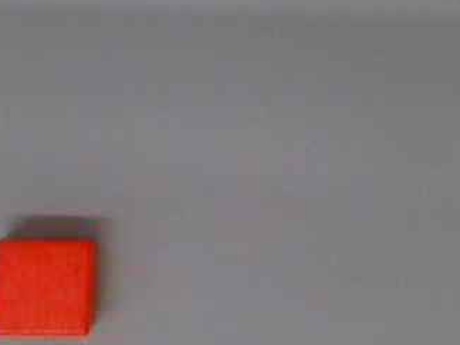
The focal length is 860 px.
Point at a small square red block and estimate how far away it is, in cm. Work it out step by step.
Location: (43, 287)
Edge pixels: (43, 335), (44, 238)
Size in pixels = √((44 - 43)² + (335 - 238)²) = 97 px
Physical size ≈ 4.4 cm
Depth = focal length × physical size / size in pixels = 860 × 4.4 / 97 = 39.0 cm
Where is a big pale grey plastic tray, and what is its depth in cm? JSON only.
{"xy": [381, 145], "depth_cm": 43.6}
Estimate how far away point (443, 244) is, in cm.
43.5
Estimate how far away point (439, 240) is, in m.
0.435
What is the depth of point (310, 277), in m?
0.431
